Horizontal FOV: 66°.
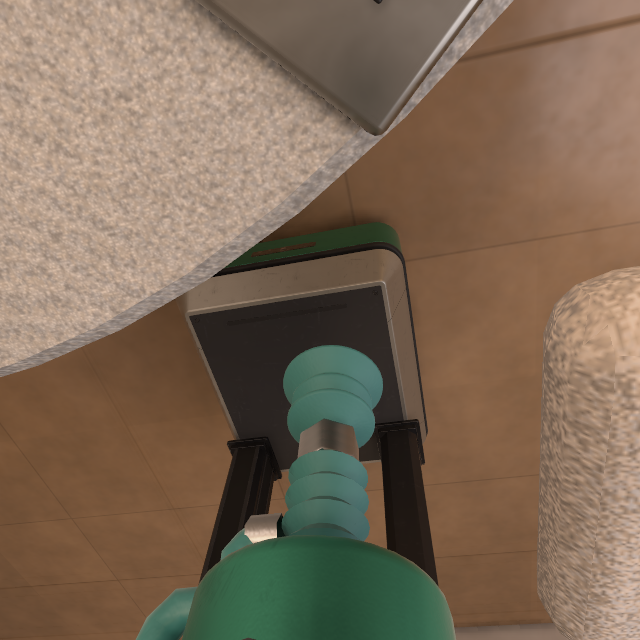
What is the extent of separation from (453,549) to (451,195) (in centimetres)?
129.9

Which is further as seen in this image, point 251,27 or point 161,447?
point 161,447

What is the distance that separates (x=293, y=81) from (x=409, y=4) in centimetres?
6.9

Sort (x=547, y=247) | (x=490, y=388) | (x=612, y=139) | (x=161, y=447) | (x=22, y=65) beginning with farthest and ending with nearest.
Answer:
1. (x=161, y=447)
2. (x=490, y=388)
3. (x=547, y=247)
4. (x=612, y=139)
5. (x=22, y=65)

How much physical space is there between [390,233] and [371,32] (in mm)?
792

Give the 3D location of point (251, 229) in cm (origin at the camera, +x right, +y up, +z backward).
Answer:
(-4.4, 5.8, -31.9)

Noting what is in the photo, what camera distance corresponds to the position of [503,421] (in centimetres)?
142.1

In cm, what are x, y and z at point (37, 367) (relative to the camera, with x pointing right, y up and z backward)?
(-80.7, -13.6, -141.0)

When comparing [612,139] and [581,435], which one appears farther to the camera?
[612,139]

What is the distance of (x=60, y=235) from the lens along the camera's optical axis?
326 mm

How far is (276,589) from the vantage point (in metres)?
0.061

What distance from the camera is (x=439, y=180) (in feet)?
3.484

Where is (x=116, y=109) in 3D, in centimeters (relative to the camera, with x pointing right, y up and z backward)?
(-11.6, 12.0, -28.1)

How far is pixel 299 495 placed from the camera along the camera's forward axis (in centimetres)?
9.2

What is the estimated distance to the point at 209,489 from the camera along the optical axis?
1.657 meters

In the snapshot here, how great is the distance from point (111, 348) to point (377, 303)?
0.806 m

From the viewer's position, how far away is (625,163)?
1.022 metres

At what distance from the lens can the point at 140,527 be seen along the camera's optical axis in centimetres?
179.3

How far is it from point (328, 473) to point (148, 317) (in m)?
1.287

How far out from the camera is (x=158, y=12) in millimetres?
254

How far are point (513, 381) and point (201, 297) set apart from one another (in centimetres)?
86.7

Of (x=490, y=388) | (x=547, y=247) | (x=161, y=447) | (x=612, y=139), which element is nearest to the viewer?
(x=612, y=139)

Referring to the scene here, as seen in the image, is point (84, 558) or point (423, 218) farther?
point (84, 558)
